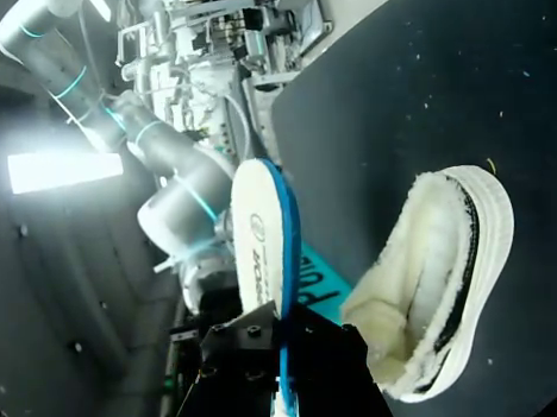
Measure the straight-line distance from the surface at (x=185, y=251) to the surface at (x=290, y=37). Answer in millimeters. roughly 2242 millimeters
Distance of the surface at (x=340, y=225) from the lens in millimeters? roughly 414 millimeters
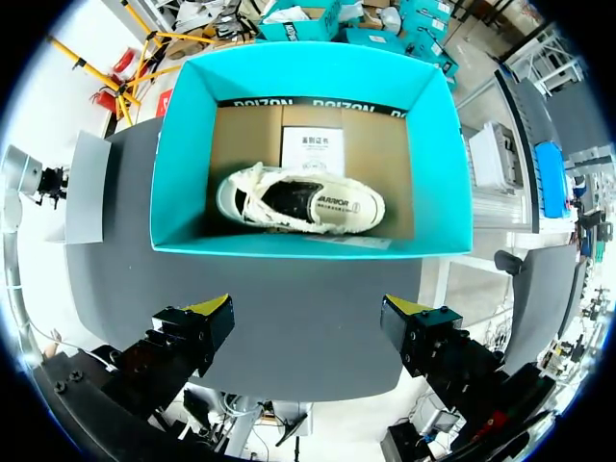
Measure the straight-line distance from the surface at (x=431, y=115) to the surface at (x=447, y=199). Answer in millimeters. roughly 144 millimeters
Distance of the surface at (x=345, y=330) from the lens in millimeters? roughly 352 millimeters
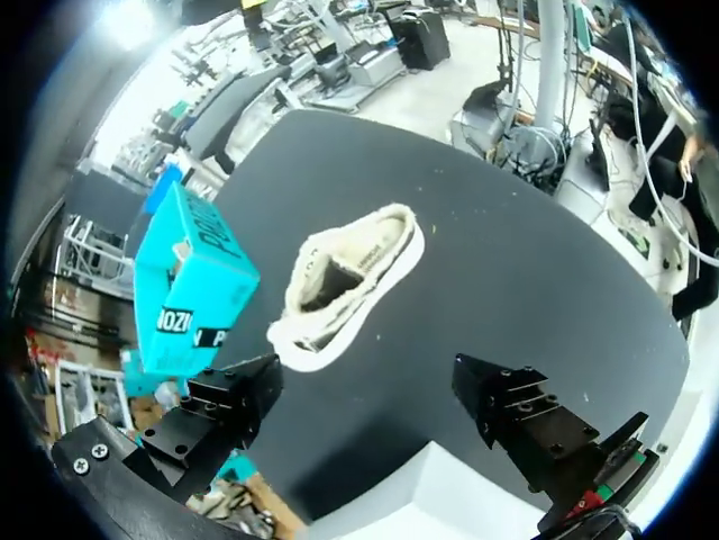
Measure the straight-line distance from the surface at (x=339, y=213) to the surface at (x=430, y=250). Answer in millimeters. roughly 165 millimeters
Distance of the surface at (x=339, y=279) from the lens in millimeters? roughly 278 millimeters
